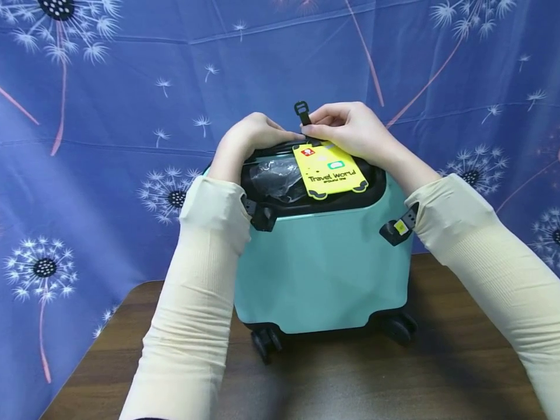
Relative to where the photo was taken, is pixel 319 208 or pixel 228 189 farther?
pixel 319 208

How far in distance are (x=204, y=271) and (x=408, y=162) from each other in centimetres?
23.5

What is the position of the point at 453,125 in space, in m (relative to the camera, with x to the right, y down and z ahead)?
(0.332, -0.179, 0.497)

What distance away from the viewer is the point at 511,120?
1.677 ft

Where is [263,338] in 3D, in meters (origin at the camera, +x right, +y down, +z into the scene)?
(-0.031, 0.272, 0.521)

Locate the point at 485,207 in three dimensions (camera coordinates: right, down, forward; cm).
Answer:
(18.2, -0.3, 22.8)

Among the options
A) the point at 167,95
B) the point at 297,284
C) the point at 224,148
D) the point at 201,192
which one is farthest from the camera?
the point at 167,95

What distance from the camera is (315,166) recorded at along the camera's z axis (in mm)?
319

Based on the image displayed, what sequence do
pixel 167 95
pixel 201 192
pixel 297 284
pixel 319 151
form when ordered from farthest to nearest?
pixel 167 95
pixel 297 284
pixel 319 151
pixel 201 192

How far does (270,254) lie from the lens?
394 millimetres

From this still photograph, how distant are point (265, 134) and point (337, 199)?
0.413 ft

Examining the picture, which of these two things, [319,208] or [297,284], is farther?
[297,284]

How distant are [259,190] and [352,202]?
12.0 centimetres

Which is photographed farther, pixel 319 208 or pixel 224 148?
pixel 319 208

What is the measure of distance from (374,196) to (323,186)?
0.09 m

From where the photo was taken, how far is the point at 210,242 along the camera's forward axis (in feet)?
0.86

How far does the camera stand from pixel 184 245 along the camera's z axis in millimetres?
265

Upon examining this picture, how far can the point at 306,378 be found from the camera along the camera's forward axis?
48.2cm

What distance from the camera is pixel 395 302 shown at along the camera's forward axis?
452 mm

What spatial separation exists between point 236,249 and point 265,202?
102mm

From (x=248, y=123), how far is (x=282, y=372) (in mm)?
479

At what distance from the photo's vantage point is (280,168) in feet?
1.08

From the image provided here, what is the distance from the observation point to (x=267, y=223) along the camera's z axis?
329 mm
